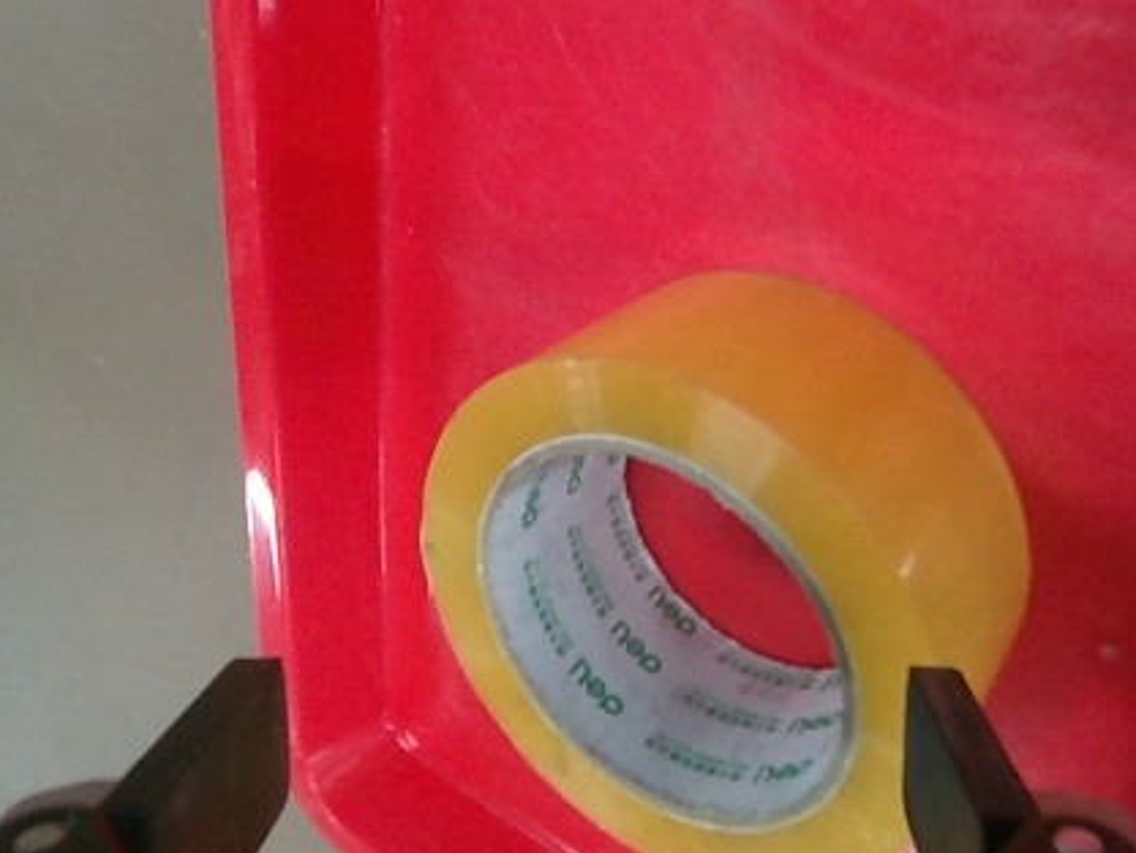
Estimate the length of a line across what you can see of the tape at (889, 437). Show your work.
Physical size ~ 12.0 cm
Edge pixels: (582, 813), (853, 300)
Size in the image = sqrt((853 - 582)**2 + (813 - 300)**2) = 580 px
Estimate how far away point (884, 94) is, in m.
0.186
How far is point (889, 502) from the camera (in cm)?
16.8
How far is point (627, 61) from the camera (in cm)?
21.2
